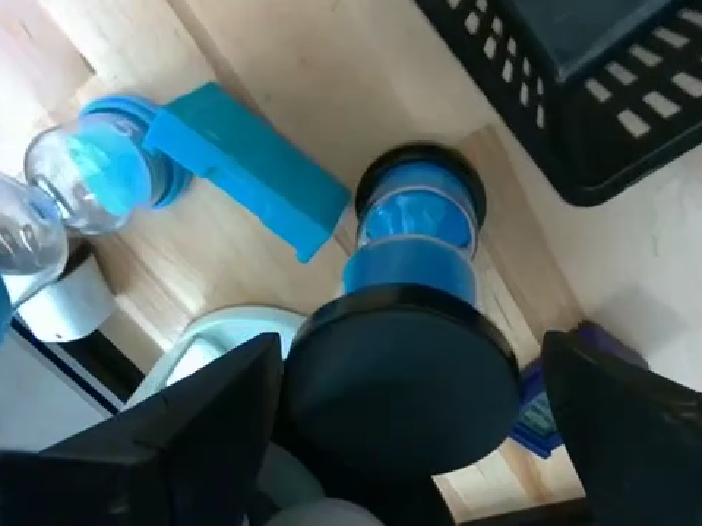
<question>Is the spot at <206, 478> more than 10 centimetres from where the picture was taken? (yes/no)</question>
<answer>No.</answer>
